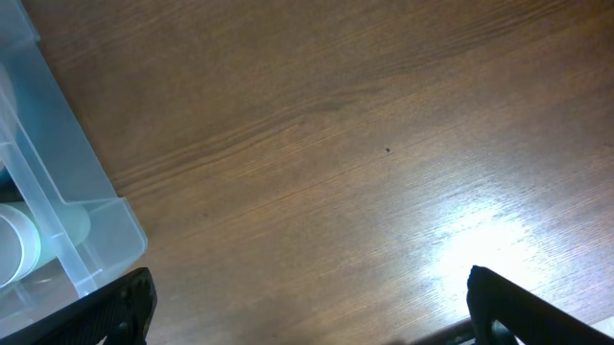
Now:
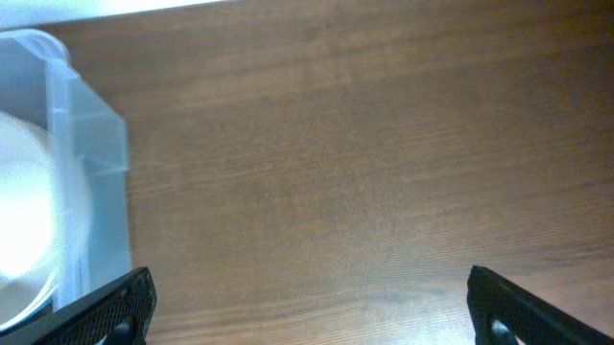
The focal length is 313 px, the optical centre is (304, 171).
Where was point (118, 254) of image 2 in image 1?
[62, 125]
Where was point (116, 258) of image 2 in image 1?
[62, 129]
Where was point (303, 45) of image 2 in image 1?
out of view
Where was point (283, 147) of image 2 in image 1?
out of view
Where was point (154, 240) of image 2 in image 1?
[92, 106]
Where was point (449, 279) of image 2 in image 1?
[382, 76]
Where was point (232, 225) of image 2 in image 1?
[160, 74]
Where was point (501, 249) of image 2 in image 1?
[432, 35]
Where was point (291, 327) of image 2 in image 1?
[240, 153]
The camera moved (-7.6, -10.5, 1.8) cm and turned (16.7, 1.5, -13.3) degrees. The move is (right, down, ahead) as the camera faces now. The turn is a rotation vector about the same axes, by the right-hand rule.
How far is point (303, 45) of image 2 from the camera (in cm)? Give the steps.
Same point in image 1: out of view, so can't triangulate
Depth by eye ≈ 41.3 cm
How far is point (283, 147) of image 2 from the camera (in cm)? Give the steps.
Same point in image 1: out of view, so can't triangulate
Depth by eye ≈ 38.3 cm
